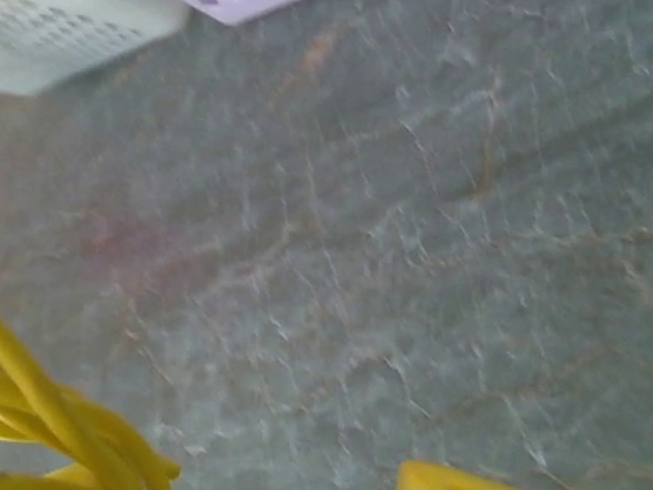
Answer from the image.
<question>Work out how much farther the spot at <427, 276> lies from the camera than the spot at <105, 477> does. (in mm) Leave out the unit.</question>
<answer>117</answer>
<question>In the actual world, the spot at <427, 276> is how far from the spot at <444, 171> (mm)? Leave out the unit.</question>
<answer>33</answer>
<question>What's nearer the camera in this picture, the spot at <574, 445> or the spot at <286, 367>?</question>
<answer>spot at <574, 445></answer>
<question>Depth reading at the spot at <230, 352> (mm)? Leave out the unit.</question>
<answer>244</answer>
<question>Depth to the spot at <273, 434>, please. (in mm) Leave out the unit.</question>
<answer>218</answer>
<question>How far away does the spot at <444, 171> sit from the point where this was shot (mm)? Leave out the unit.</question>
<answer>201</answer>
